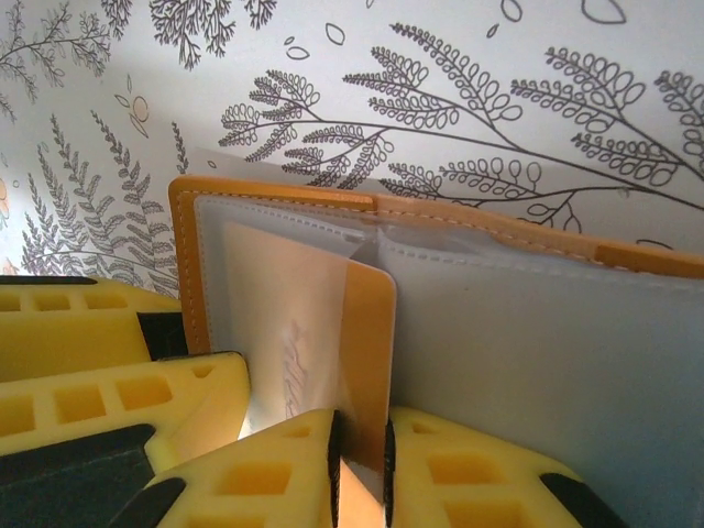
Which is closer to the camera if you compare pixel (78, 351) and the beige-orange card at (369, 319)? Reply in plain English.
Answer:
Between pixel (78, 351) and the beige-orange card at (369, 319), the lens is nearest to the beige-orange card at (369, 319).
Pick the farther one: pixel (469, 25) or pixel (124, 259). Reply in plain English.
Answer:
Between pixel (124, 259) and pixel (469, 25), the one that lies farther from the camera is pixel (124, 259).
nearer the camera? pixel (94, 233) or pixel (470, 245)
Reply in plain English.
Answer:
Of pixel (94, 233) and pixel (470, 245), nearest the camera position is pixel (470, 245).
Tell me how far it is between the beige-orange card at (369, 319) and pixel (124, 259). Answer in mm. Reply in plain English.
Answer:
Going straight from the beige-orange card at (369, 319) to pixel (124, 259) covers 113 mm.
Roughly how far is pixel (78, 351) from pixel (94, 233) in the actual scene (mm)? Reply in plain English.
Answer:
The distance separating pixel (78, 351) and pixel (94, 233) is roughly 66 mm.
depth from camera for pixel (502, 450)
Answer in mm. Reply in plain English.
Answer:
Pixel (502, 450) has a depth from the camera of 69 mm.
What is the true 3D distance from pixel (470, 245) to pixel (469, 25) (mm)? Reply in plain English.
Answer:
The 3D distance between pixel (470, 245) and pixel (469, 25) comes to 37 mm.
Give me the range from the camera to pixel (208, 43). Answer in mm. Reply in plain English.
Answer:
The depth of pixel (208, 43) is 106 mm.
